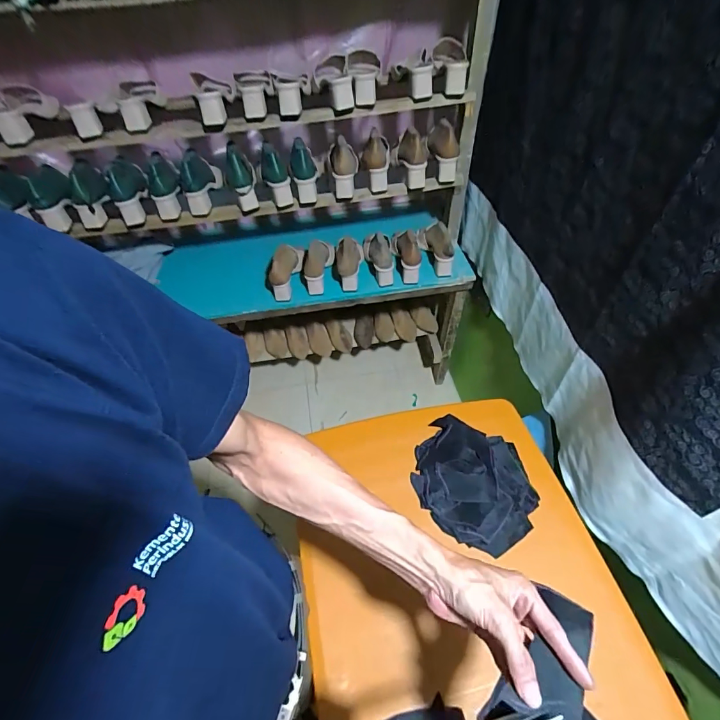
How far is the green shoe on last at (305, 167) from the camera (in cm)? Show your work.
Edges: (294, 138), (314, 204)
Actual size across the line of sight ≈ 17.9 cm
Apparent size = √((314 − 294)² + (204 − 138)²) = 69 px
Focal length ≈ 400 px
Distance from the camera = focal length × actual size / apparent size = 400 × 17.9 / 69 = 103.8 cm
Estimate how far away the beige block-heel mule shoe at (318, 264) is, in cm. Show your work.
Edges: (326, 242), (309, 294)
Actual size across the line of sight ≈ 16.7 cm
Apparent size = √((326 − 309)² + (294 − 242)²) = 55 px
Distance from the camera = focal length × actual size / apparent size = 400 × 16.7 / 55 = 121.5 cm
